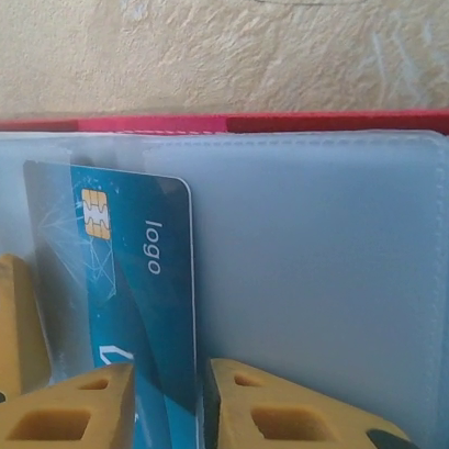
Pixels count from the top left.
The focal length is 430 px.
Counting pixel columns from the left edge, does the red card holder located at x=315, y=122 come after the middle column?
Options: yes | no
yes
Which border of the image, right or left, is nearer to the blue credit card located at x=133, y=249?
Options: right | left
left
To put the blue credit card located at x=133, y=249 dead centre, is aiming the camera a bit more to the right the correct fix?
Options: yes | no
no
